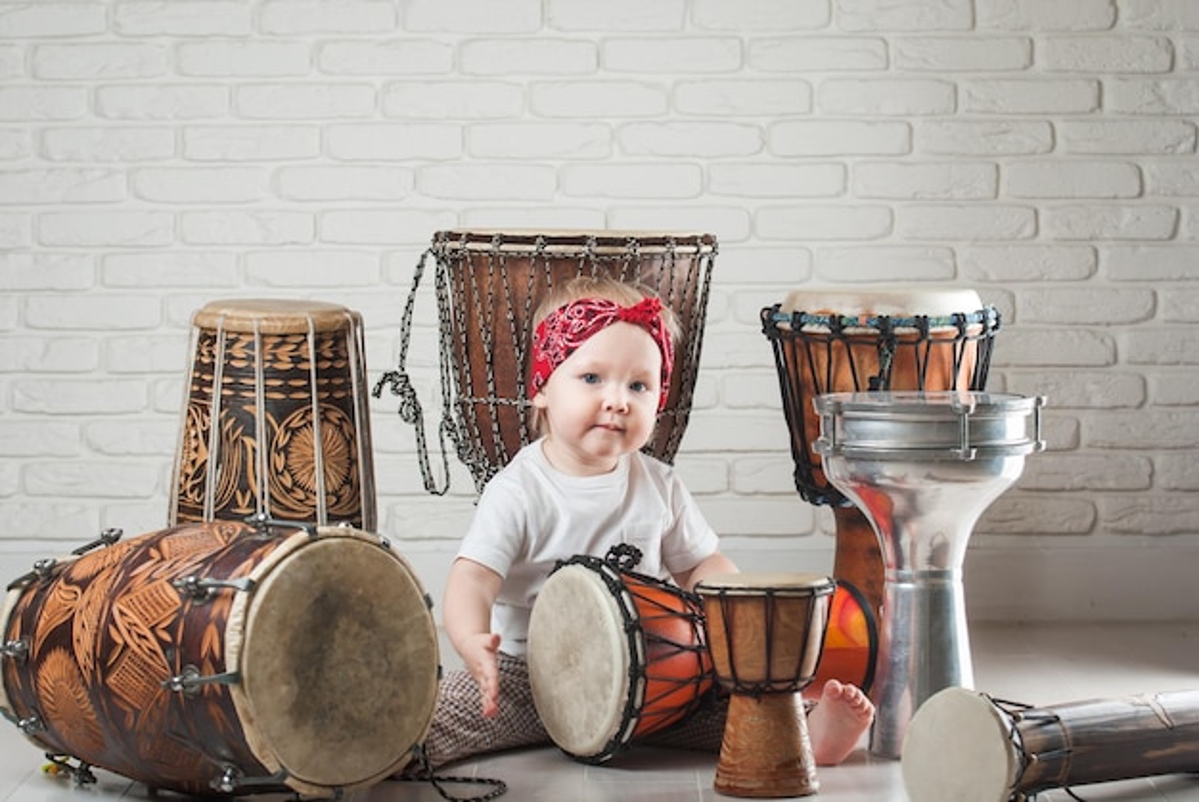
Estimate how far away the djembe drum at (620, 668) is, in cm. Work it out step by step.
Endpoints: (618, 545), (616, 753)
Physical span ≈ 30.1 cm
Span in pixels = √((618 − 616)² + (753 − 545)²) = 208 px
Focal length ≈ 1850 px
Depth = focal length × physical span / span in pixels = 1850 × 30.1 / 208 = 267.7 cm
